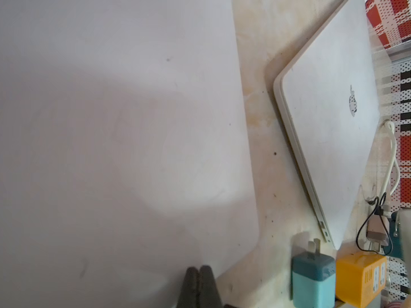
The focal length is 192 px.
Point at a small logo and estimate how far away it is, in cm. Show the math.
Pixel: (353, 104)
Edges: (353, 90), (353, 116)
Apparent span = 116 − 90 = 26 px
Actual span ≈ 3.3 cm
Distance from the camera = focal length × actual span / apparent span = 192 × 3.3 / 26 = 24.4 cm
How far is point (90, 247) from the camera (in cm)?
7.0
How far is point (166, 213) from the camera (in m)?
0.089
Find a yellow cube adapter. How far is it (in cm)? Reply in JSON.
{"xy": [361, 275], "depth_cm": 24.1}
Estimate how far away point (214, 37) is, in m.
0.105
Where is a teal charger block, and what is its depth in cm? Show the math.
Pixel: (312, 286)
Edges: (290, 283), (335, 283)
Apparent span = 335 − 290 = 45 px
Actual span ≈ 4.3 cm
Distance from the camera = focal length × actual span / apparent span = 192 × 4.3 / 45 = 18.3 cm
